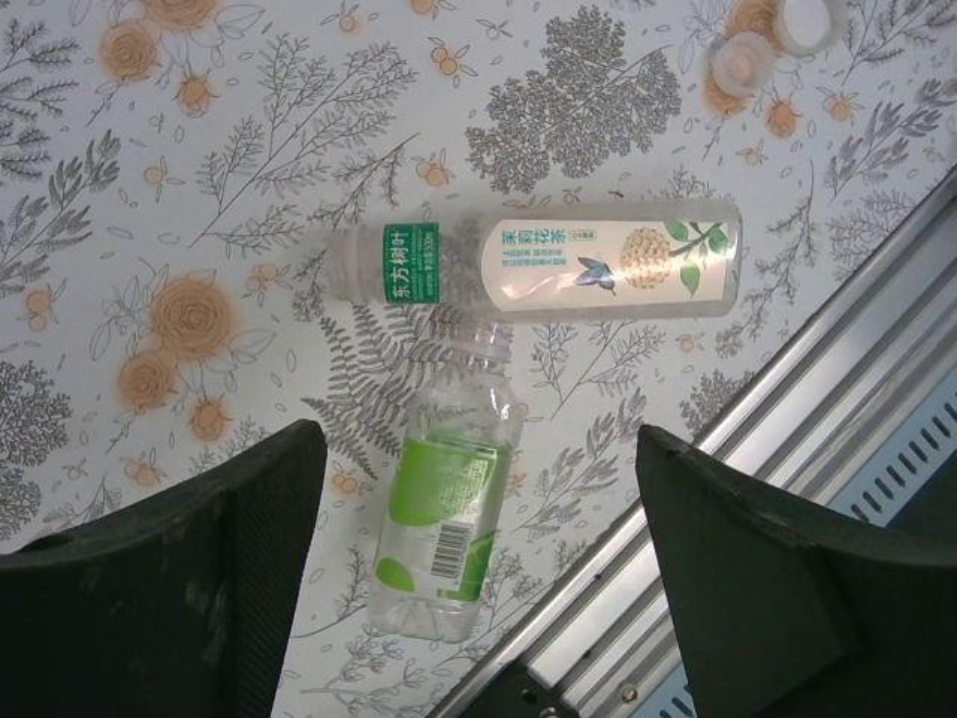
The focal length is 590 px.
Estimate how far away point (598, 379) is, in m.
0.344
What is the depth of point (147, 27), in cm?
30.5
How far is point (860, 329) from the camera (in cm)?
36.2
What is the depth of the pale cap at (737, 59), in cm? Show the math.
Actual size ≈ 3.3 cm
Edge pixels: (722, 44), (763, 84)
Size in pixels = √((763 - 722)² + (84 - 44)²) = 57 px
Depth = focal length · actual size / size in pixels = 590 · 3.3 / 57 = 34.2 cm
